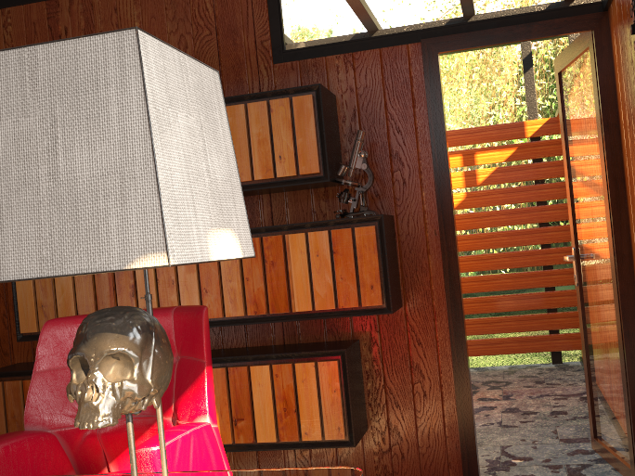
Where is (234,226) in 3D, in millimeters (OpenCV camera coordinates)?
(-115, -15, 1143)

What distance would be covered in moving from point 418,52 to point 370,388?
4.73ft

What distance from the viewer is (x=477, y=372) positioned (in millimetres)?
6485

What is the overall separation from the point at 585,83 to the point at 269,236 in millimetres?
1520

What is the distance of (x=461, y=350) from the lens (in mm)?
3432

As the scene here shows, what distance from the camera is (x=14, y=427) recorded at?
3.56 m

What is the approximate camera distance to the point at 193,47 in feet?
12.1

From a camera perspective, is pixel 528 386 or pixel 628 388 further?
pixel 528 386

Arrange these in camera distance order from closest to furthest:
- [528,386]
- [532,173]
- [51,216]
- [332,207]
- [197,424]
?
[51,216], [197,424], [332,207], [528,386], [532,173]

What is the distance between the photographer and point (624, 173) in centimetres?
328

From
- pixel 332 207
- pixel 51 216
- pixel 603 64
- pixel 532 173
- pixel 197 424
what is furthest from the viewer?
pixel 532 173

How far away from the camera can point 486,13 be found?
135 inches

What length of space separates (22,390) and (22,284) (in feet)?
1.52

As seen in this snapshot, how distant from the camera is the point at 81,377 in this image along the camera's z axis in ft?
3.52

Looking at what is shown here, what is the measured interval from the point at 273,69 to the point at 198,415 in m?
1.78

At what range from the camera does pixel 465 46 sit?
3417 mm

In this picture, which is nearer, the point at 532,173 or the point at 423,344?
the point at 423,344

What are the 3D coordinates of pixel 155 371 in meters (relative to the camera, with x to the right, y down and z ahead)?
(-0.21, 0.18, 1.09)

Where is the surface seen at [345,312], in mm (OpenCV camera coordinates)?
(112, 294, 3255)

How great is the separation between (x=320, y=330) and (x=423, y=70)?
119 cm

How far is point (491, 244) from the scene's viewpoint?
259 inches

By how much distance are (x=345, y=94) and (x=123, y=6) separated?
112 centimetres

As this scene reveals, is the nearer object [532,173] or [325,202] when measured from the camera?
[325,202]
